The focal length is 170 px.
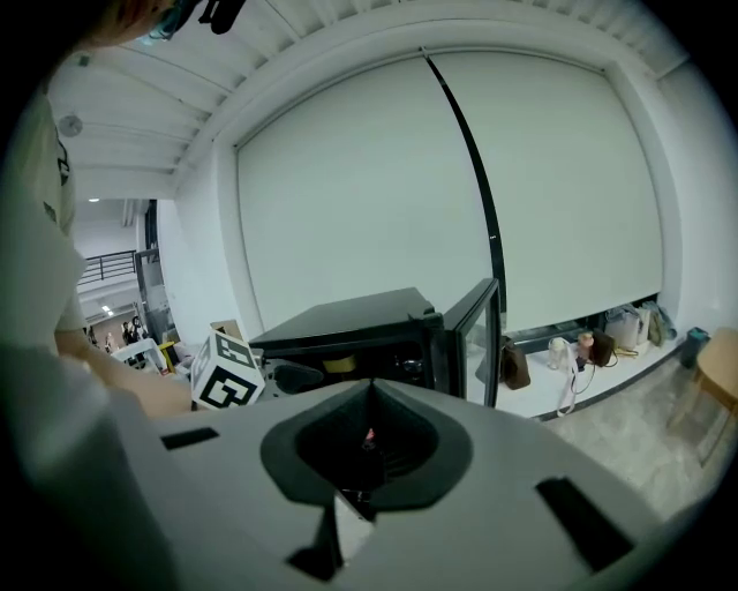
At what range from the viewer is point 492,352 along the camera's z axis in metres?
0.475

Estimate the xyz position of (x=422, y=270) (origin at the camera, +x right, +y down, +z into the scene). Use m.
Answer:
(0.276, -0.133, 0.941)

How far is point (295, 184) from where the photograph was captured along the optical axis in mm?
1022

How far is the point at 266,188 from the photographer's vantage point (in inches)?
42.96

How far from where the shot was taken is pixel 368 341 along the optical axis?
0.909 feet

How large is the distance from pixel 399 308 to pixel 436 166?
89.9cm

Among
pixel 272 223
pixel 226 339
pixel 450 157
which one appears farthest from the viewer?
pixel 272 223

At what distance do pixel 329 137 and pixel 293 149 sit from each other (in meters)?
0.295

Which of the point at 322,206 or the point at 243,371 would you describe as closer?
the point at 243,371

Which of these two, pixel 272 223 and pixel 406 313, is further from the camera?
pixel 272 223

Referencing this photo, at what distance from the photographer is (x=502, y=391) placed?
2.492ft

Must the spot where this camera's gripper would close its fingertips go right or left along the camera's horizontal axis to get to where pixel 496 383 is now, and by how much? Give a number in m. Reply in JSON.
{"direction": "right", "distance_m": 0.437}

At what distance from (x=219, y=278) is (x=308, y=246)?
87.2 cm

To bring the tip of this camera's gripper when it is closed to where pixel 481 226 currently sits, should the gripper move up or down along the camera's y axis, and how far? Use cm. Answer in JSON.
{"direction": "up", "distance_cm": 41.6}

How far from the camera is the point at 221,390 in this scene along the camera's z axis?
0.137 meters

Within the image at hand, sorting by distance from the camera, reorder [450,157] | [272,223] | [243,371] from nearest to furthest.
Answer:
[243,371]
[450,157]
[272,223]

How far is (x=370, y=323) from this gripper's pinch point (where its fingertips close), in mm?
186

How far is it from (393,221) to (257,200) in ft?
3.616

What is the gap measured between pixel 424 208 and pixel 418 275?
0.370 metres

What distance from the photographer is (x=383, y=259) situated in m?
0.984

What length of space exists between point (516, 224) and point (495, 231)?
0.401ft

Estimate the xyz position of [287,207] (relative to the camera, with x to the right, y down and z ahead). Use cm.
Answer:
(-59.6, -61.3, 107.5)

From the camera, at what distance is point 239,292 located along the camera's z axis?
119.0cm

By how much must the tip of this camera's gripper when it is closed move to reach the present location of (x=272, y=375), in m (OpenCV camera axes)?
(-0.146, 0.071, 0.125)

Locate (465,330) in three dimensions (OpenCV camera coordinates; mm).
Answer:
(120, 47, 209)

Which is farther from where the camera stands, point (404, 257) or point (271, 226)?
point (271, 226)

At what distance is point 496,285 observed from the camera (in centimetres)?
41.2
